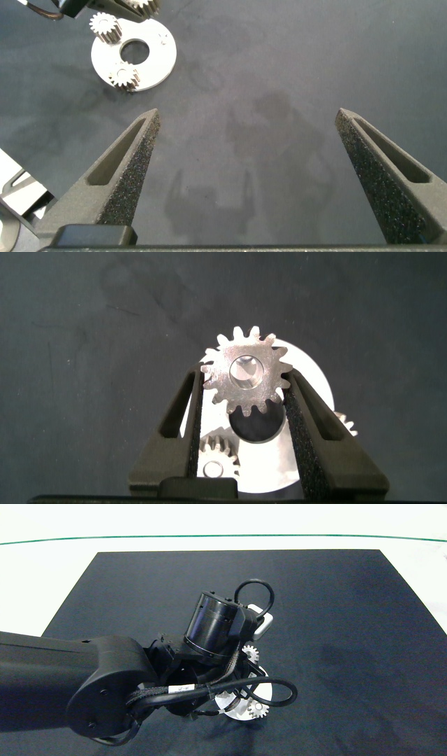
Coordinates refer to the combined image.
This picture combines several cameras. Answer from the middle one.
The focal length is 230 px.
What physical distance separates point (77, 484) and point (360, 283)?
0.320m

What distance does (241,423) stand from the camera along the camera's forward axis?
20.6 centimetres

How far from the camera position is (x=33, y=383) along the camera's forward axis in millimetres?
201

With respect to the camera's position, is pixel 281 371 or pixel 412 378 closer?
pixel 281 371

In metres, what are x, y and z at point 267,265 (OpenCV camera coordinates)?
(0.041, -0.104, 0.210)

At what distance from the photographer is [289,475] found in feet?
0.648

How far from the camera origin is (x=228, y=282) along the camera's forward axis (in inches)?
8.17

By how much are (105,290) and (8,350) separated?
101 millimetres

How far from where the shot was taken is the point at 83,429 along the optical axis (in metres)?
0.202

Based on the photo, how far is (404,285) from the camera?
216 millimetres

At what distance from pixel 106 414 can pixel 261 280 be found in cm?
18.6

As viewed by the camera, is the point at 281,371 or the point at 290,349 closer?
the point at 281,371

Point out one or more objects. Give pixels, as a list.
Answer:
- flat white ring-shaped disc (314, 382)

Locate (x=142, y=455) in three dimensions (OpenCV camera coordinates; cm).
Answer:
(-2.5, 2.4, 7.1)

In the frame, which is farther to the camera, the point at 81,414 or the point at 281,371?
the point at 81,414

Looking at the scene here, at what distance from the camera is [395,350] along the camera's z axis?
0.214 meters

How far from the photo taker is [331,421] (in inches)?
3.38

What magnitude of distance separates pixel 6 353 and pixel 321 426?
0.854 ft
